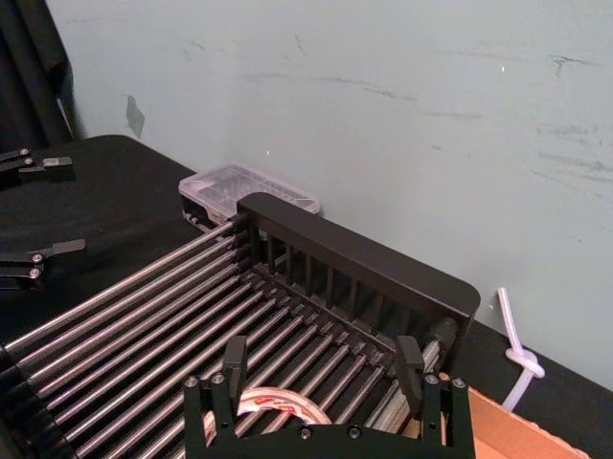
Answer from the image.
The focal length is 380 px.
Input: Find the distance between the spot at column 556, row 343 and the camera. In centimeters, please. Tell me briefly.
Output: 30.7cm.
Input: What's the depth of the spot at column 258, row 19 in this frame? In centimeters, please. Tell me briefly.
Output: 38.1cm or so.
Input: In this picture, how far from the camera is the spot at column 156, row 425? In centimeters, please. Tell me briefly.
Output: The spot at column 156, row 425 sits about 24.9cm away.
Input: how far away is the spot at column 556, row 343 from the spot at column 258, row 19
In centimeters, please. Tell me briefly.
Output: roughly 40.8cm
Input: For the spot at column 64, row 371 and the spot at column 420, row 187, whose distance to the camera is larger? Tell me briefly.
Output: My answer is the spot at column 420, row 187.
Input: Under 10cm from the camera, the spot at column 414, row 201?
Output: no
